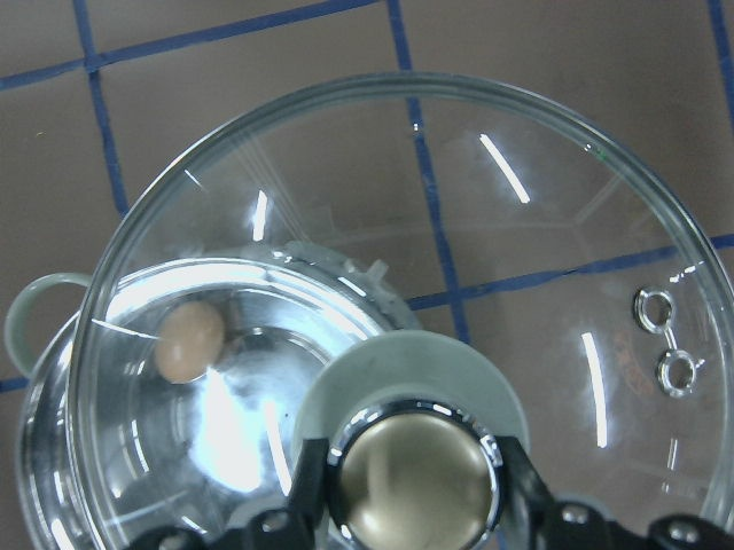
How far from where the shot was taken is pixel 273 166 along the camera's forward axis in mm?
413

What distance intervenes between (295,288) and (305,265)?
1.3 cm

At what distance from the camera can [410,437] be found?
13.7 cm

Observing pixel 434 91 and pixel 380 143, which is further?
pixel 380 143

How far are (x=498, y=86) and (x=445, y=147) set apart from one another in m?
0.209

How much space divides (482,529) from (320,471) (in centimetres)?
4.3

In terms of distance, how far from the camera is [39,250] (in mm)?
427

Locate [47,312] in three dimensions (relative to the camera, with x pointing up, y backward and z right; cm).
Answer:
(-3.3, -42.9, -26.5)

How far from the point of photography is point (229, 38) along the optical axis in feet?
1.360

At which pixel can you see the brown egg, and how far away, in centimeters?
[189, 343], 26.6 centimeters

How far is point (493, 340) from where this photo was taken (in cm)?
41.5

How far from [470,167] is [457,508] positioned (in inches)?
12.44

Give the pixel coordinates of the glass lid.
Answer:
(551,276)

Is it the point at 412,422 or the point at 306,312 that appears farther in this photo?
the point at 306,312

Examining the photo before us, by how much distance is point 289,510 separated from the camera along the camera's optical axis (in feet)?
0.376

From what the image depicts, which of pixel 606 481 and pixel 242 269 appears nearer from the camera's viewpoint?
pixel 242 269

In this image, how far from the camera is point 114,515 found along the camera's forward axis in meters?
0.213

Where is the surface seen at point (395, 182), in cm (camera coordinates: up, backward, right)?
(6.9, -41.4, 1.7)

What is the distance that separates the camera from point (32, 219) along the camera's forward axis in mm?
426
